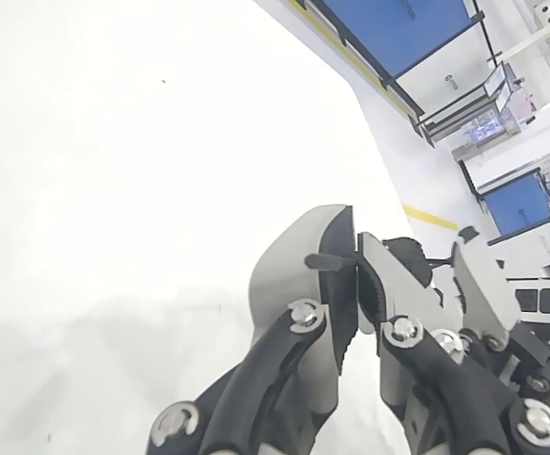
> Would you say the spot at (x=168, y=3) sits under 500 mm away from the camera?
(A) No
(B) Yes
B
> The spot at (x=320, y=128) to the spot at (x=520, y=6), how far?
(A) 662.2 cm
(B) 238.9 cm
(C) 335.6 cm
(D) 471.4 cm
D
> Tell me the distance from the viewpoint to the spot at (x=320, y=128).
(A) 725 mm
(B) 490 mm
B
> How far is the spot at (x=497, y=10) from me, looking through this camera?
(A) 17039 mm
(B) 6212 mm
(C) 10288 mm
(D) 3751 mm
D
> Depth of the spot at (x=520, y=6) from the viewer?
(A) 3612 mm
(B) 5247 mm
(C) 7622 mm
A
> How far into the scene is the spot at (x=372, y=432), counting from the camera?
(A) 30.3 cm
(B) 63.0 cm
A
